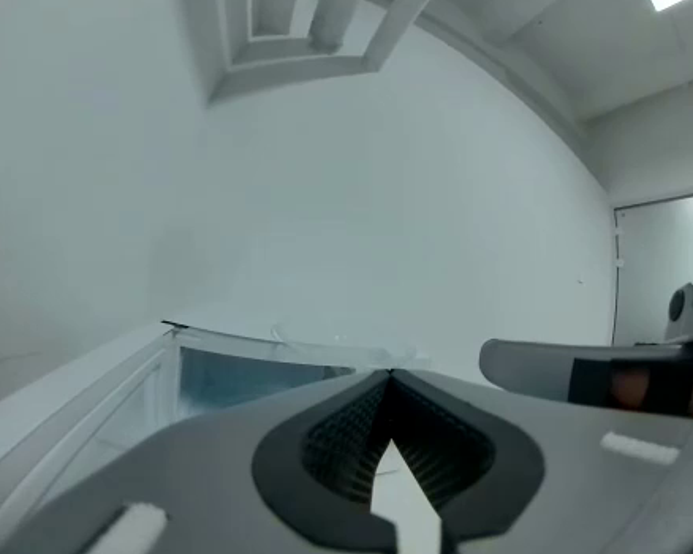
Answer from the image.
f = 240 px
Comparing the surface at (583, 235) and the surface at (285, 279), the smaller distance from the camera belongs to the surface at (285, 279).
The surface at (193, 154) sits 665 mm from the camera.
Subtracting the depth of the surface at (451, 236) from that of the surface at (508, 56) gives 369 mm.
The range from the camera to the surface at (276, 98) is 723 mm.
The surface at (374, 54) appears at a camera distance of 738 mm.
